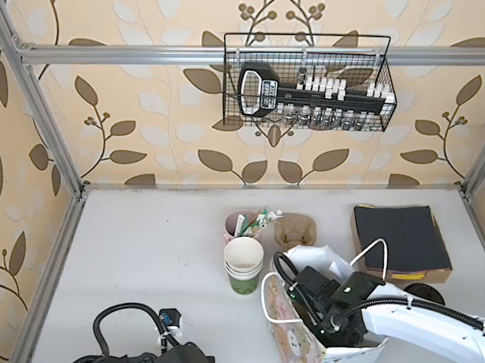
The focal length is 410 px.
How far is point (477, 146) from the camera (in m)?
1.147
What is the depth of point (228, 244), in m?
0.917
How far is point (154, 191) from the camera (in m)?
1.231
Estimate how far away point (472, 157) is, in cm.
117.3
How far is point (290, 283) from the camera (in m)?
0.682
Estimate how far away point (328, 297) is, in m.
0.666
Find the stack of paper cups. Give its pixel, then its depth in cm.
(243, 258), 96.7 cm
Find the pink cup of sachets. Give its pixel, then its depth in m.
(238, 223), 0.900 m
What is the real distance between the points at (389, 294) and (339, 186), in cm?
69.9
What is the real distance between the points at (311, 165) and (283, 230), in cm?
25.0
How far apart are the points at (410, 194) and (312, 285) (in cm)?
68.8
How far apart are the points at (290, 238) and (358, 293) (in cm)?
48.9
